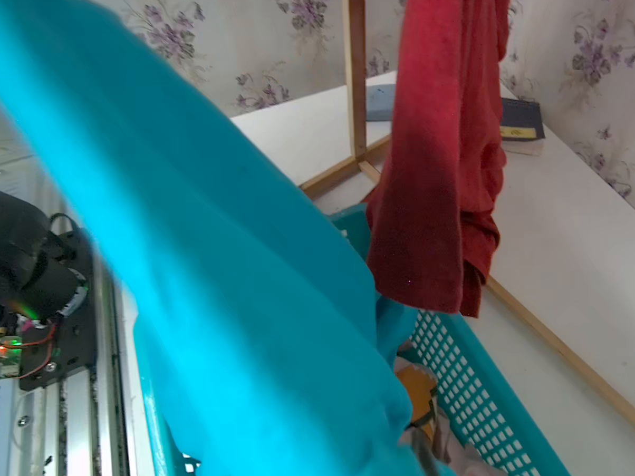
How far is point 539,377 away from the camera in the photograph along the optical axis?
0.356 metres

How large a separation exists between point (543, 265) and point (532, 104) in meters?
0.327

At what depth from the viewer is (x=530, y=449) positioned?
244 mm

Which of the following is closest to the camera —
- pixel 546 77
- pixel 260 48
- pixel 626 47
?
pixel 626 47

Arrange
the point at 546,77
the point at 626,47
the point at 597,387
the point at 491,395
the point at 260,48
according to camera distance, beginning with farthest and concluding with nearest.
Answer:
the point at 260,48, the point at 546,77, the point at 626,47, the point at 597,387, the point at 491,395

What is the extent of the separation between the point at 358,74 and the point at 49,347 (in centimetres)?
46.8

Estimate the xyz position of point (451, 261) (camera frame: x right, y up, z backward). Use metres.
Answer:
(0.073, -0.012, -0.183)

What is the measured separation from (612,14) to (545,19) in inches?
4.83

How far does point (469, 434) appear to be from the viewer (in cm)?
31.5

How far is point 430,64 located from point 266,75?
2.154 feet

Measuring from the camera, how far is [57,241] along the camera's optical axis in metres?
0.545

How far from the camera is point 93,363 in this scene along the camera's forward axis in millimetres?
463

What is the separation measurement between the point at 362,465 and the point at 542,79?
2.357 feet

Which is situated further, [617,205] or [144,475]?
[617,205]

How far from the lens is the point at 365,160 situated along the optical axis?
570 mm

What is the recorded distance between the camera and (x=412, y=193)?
0.171 meters

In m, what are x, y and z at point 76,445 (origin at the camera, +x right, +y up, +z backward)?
(-0.238, -0.199, -0.417)

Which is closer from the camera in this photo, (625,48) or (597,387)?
(597,387)

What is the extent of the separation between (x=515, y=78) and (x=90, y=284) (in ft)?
2.514

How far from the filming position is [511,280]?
0.427 metres

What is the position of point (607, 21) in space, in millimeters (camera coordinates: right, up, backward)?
(421, 297, -449)

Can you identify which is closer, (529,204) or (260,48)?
(529,204)

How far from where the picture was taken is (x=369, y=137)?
610 mm
